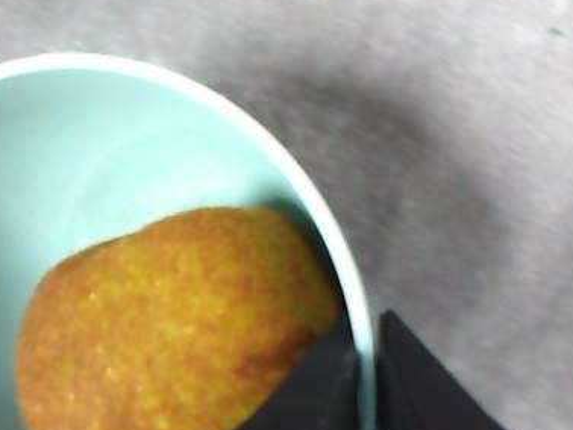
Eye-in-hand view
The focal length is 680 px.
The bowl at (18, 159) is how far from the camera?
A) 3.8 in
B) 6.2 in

B

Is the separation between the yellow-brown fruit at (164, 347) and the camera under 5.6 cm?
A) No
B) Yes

A

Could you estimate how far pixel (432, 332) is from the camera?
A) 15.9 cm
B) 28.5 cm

A

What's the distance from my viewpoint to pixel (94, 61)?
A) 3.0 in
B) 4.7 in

B

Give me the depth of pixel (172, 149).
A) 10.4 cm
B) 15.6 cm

B

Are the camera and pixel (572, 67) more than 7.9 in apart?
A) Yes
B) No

B

